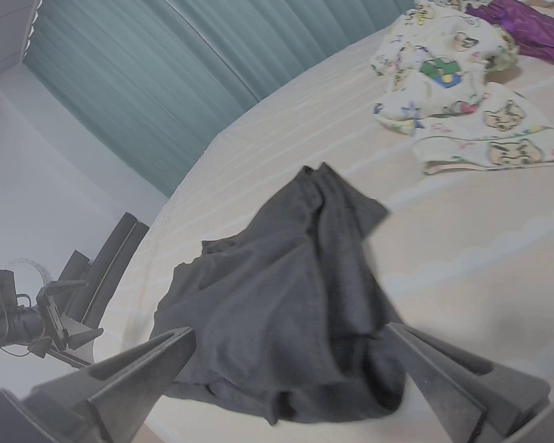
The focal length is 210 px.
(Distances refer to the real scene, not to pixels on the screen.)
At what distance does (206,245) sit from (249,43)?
1524mm

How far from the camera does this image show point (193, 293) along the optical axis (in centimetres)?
23.8

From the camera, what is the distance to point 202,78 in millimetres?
1365

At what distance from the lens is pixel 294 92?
0.75 m

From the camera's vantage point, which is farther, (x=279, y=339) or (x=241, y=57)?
(x=241, y=57)

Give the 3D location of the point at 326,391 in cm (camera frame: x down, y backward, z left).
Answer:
(10.1, -10.0, -2.9)

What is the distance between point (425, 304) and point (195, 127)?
6.513 ft

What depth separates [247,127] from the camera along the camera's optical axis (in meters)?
0.82

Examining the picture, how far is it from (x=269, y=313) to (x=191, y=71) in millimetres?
1812

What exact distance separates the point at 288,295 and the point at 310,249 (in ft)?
0.14

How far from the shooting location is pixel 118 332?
407 millimetres

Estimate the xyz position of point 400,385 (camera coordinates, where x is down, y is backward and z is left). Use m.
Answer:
(0.085, -0.080, -0.064)

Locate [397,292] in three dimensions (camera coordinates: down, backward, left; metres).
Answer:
(0.049, -0.126, -0.083)

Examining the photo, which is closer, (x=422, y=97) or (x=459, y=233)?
(x=459, y=233)

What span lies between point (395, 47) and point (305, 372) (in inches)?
17.38

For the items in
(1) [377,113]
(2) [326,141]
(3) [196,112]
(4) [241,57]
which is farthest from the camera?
(3) [196,112]

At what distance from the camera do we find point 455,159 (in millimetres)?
138

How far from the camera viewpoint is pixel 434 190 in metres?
0.15

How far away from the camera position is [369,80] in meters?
0.38

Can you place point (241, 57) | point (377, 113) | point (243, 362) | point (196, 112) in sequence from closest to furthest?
point (243, 362) → point (377, 113) → point (241, 57) → point (196, 112)

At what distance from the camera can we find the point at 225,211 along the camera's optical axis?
39.8 centimetres

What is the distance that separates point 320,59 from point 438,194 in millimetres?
1505

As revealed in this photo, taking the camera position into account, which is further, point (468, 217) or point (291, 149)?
point (291, 149)
